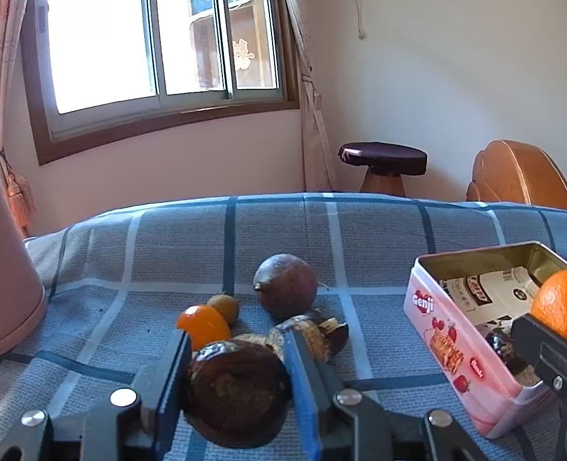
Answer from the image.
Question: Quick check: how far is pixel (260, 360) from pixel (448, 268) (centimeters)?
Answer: 22.9

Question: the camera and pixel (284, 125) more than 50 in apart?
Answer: Yes.

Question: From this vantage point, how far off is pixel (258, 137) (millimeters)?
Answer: 1847

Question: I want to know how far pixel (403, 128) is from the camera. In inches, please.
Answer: 87.7

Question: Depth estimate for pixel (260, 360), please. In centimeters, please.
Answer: 9.5

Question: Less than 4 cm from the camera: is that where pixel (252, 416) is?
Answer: No.

